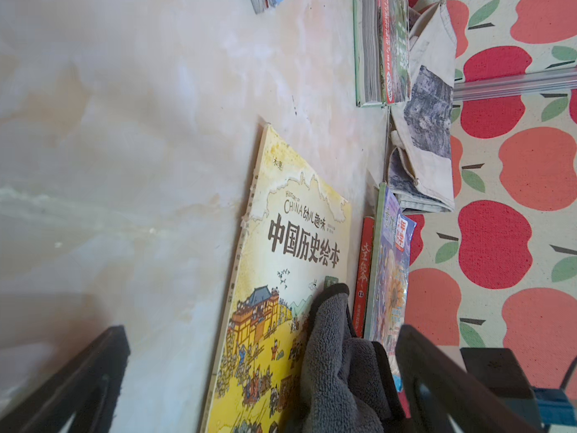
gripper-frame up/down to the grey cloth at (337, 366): down by 0.126 meters
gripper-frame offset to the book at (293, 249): right by 0.024 meters, then down by 0.054 meters, then forward by 0.107 meters
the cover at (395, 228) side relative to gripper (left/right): right
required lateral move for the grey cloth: right
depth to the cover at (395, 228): 0.448 meters
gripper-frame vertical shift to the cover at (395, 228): down by 0.180 meters
